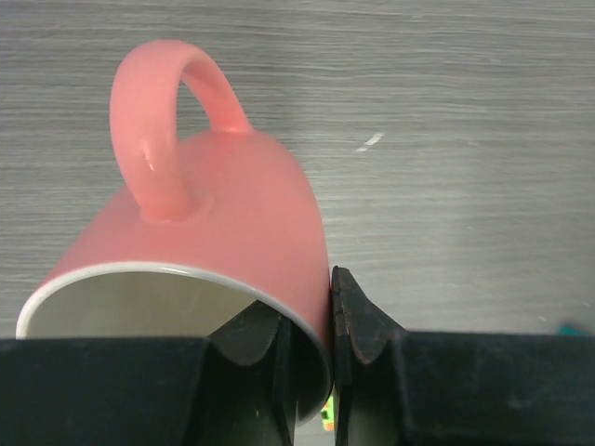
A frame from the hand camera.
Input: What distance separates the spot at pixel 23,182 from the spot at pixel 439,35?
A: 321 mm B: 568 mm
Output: A
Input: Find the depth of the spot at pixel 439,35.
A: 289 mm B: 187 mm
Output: A
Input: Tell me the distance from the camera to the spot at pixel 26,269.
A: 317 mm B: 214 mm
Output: A
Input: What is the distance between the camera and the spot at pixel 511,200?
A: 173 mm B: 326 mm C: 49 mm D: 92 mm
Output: B
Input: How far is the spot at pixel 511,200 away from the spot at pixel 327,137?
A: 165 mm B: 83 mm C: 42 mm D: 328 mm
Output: A
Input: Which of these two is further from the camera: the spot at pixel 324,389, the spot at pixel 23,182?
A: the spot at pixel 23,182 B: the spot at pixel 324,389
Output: A
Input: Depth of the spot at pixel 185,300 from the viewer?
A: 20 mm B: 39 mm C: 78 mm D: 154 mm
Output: D
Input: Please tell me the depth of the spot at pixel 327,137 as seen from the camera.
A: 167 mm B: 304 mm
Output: B
